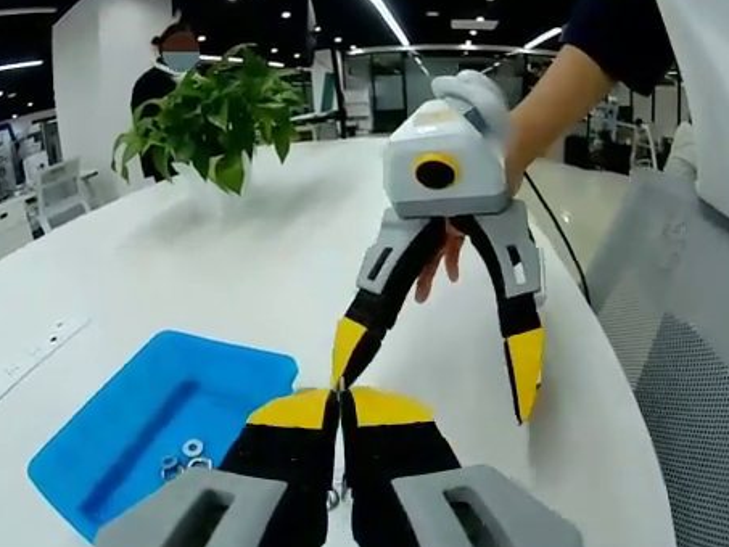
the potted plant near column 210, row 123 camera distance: 49.4 cm.
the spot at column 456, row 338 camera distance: 29.6 cm.
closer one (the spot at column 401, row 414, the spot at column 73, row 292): The spot at column 401, row 414.
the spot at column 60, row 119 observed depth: 213.2 cm.
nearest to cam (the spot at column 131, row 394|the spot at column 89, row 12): The spot at column 131, row 394.
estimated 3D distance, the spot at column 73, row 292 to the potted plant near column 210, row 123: 36.4 cm.
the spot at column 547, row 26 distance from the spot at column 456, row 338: 640.7 cm.
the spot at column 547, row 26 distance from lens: 402.5 cm.
